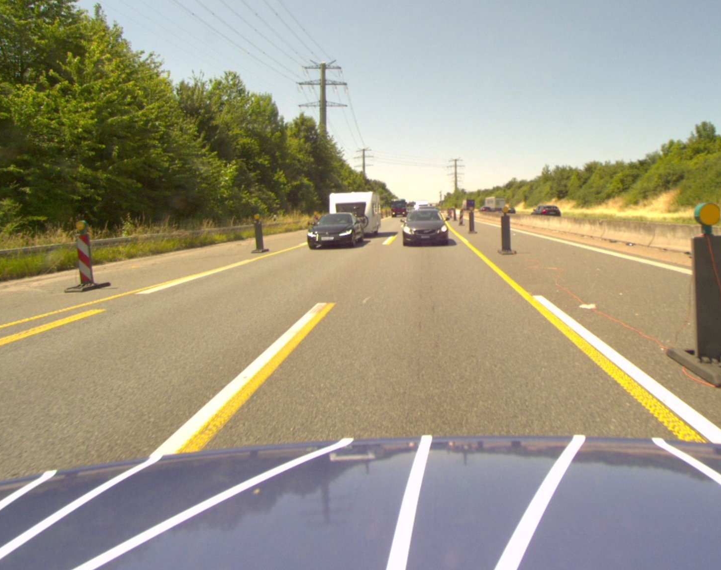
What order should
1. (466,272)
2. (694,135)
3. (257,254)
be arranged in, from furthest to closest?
(694,135) → (257,254) → (466,272)

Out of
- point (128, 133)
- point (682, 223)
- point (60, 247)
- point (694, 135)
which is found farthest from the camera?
point (694, 135)

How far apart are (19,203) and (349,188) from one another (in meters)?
62.1

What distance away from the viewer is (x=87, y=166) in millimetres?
23073

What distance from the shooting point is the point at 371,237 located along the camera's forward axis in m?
24.1

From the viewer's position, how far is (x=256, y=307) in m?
8.47

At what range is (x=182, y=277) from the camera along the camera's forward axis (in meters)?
13.0

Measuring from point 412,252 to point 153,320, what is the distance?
9.84m

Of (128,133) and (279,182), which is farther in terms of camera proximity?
(279,182)

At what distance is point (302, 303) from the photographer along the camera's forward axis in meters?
8.43

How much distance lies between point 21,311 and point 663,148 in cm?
8339

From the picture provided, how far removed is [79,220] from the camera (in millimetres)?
22658

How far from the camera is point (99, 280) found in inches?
524

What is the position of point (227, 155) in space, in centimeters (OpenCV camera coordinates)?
(-1001, -1015, 3582)

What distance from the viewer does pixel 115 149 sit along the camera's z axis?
73.5 ft

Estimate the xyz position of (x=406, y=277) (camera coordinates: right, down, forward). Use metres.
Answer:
(1.18, -0.21, 10.74)

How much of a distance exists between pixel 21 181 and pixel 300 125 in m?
51.1

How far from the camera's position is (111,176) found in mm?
22148

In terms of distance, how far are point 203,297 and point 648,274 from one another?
31.0 ft

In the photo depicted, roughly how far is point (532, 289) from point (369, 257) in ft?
24.7

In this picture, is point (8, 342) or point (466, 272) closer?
point (8, 342)

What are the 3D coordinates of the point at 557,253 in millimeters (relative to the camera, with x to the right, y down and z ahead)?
(6476, -995, 13931)

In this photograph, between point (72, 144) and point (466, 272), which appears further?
point (72, 144)
